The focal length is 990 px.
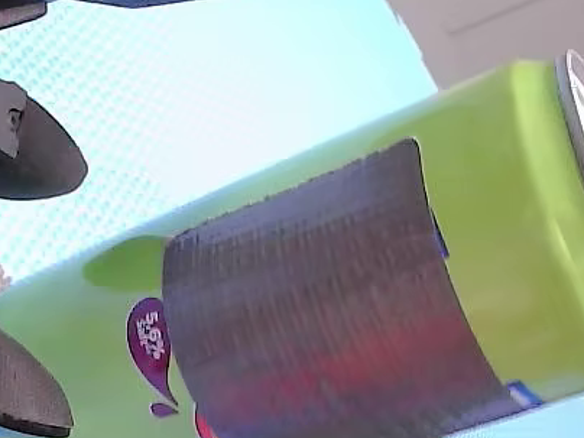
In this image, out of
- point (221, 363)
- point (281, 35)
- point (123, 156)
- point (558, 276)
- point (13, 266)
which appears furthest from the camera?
point (281, 35)

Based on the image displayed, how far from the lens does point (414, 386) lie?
14.9cm

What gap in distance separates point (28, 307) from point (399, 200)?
0.266 feet

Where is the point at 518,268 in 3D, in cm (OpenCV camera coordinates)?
(3.3, 0.7, 13.5)

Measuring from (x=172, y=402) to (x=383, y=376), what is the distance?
38 mm

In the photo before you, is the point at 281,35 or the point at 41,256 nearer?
the point at 41,256

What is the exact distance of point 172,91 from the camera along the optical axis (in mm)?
334

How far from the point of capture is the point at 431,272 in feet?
0.464

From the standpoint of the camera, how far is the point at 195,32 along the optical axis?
1.202ft

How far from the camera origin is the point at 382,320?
0.478 feet

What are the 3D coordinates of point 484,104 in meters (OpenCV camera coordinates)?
(0.030, -0.018, 0.145)

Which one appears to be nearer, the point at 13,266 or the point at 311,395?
the point at 311,395

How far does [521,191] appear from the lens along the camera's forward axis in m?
0.134

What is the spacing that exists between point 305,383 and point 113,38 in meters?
0.191

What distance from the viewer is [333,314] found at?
0.489 feet

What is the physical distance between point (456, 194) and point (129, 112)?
0.185 m

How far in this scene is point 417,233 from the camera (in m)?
0.143

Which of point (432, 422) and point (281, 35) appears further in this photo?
point (281, 35)

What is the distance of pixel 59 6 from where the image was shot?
294 mm

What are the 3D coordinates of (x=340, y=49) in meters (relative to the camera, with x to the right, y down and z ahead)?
(0.026, -0.086, 0.488)

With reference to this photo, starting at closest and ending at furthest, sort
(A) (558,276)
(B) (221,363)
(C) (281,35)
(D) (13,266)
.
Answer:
(A) (558,276) → (B) (221,363) → (D) (13,266) → (C) (281,35)

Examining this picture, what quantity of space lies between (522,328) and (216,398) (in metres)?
0.053

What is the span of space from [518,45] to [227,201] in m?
2.241
